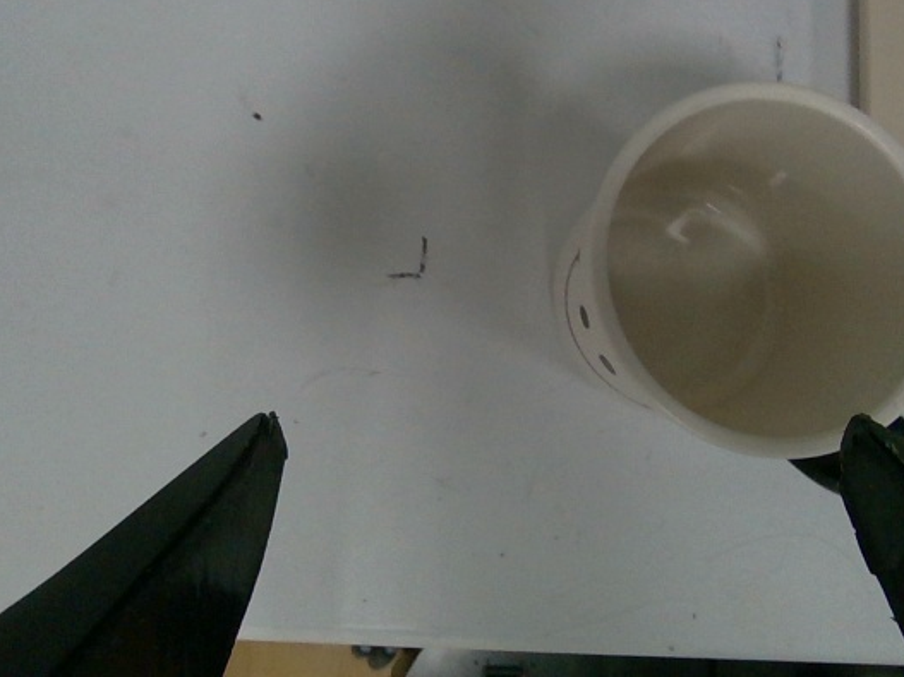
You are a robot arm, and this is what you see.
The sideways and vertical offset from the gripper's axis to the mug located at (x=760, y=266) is 9.5 cm right and 5.7 cm down.
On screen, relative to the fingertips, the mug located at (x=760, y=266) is higher.
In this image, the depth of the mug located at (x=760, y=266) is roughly 25.8 cm.
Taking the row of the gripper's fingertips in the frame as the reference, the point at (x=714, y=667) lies below it.
